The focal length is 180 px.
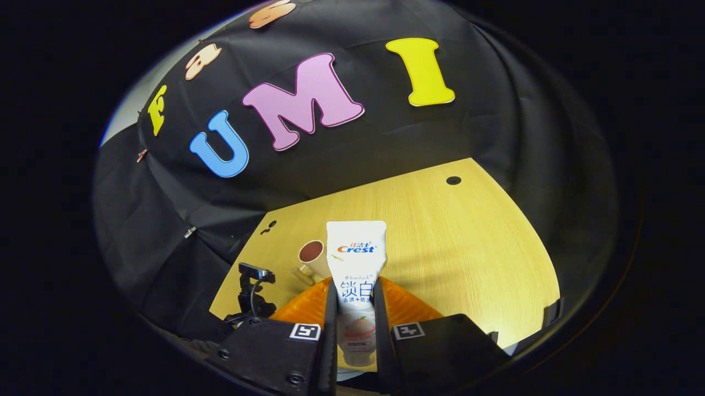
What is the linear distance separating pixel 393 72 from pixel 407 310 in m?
0.659

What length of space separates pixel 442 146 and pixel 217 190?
117.8cm

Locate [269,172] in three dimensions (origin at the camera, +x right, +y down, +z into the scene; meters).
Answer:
(-0.386, -0.158, 0.742)

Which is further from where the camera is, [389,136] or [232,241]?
[232,241]

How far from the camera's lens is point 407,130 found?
23.43 inches

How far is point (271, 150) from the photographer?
64.8 cm

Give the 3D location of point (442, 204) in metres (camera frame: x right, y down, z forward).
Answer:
(0.288, 0.005, 0.521)

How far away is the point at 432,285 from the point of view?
12.70 inches

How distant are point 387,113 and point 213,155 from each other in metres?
0.793

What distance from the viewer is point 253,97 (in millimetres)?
460

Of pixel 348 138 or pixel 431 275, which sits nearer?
pixel 431 275

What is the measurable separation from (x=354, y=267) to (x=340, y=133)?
0.604 meters

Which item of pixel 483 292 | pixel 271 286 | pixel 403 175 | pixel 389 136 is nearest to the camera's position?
pixel 483 292

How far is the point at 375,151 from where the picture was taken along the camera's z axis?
674 mm

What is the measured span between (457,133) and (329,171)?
1.918ft

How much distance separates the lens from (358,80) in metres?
0.448

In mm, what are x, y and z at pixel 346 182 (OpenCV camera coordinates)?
(-30, -108, 810)

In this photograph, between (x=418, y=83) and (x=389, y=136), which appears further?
(x=389, y=136)

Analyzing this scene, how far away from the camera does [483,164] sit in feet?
2.121

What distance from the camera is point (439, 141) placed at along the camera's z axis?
62.2cm

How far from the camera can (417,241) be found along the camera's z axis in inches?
17.62

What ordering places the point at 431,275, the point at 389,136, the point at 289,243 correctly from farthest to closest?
the point at 289,243
the point at 389,136
the point at 431,275

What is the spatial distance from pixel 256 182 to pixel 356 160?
505mm
